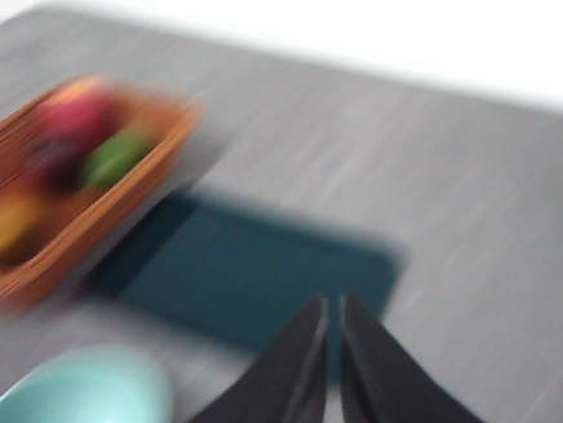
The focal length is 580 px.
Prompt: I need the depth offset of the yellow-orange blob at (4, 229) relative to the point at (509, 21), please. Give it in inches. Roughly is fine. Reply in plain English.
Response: Depth difference is -8 inches.

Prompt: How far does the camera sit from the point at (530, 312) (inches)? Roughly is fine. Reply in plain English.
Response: Roughly 20 inches.

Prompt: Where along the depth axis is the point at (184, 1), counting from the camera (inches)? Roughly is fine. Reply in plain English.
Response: Around 38 inches.

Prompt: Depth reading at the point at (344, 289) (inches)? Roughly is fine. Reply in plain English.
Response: About 21 inches from the camera.

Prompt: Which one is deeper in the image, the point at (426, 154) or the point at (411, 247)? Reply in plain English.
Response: The point at (426, 154), by depth.

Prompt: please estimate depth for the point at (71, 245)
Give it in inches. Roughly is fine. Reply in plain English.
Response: Its depth is about 21 inches.

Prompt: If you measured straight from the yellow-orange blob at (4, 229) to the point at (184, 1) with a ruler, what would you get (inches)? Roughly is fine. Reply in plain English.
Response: 22 inches

